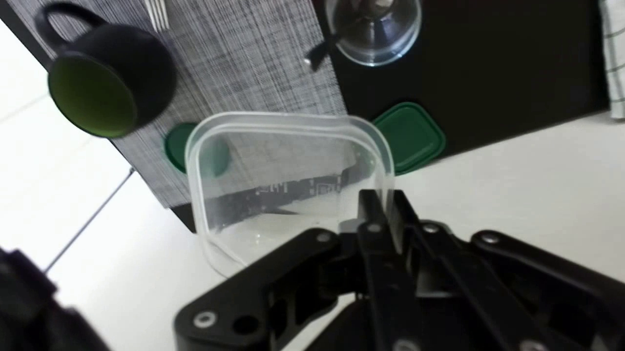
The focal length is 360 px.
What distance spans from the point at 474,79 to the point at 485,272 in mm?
365

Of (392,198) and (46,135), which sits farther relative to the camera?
(46,135)

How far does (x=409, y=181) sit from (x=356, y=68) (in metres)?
0.173

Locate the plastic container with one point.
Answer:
(288,122)

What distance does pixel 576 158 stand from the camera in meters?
0.423

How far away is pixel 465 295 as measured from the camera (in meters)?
0.088

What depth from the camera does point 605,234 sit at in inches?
15.36

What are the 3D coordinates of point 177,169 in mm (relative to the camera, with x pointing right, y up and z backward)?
(-197, 11, -512)

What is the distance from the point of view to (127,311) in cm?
62.9

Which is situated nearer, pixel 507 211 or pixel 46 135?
pixel 507 211

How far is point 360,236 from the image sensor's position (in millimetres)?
124

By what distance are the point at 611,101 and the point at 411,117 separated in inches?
8.40

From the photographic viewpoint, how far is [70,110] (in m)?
0.348

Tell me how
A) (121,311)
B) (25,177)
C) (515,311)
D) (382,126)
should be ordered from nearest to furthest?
(515,311) → (382,126) → (121,311) → (25,177)

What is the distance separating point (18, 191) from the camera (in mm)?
692

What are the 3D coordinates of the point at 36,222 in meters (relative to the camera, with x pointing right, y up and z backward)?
(-0.546, -0.088, -0.705)

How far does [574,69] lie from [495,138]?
10.7 centimetres

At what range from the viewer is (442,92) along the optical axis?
41.9 cm
